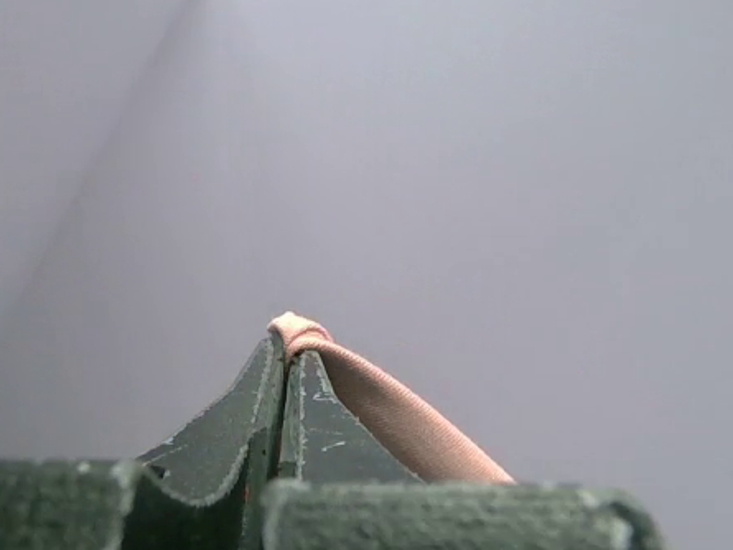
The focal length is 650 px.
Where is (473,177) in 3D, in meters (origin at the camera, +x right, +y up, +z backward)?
(0.139, 0.128, -0.858)

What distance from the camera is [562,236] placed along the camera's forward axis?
87.1cm

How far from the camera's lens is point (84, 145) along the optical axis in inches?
30.70

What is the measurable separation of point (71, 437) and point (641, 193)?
2.734 ft

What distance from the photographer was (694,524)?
93.5 cm

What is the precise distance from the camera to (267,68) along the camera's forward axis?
818mm

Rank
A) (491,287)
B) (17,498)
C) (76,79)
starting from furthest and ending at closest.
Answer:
1. (491,287)
2. (76,79)
3. (17,498)

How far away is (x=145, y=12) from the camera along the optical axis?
75.1 centimetres

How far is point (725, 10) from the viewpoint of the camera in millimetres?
812

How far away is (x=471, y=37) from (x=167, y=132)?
16.09 inches

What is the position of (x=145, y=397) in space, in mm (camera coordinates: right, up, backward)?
(-305, -170, -869)

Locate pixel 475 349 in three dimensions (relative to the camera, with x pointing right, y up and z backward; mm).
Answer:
(147, -102, -893)

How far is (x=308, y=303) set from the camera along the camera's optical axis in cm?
86.8

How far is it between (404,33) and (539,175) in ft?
0.827

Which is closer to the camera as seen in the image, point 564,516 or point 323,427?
point 564,516

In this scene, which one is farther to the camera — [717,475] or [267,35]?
[717,475]

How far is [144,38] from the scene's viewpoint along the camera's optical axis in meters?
0.779

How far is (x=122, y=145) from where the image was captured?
2.680 feet

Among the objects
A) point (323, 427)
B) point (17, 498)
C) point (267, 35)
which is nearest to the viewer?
point (17, 498)

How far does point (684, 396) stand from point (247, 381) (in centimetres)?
92.4

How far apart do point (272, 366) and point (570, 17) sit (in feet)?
2.703

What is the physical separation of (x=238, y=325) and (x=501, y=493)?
2.799 feet

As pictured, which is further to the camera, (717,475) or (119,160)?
(717,475)
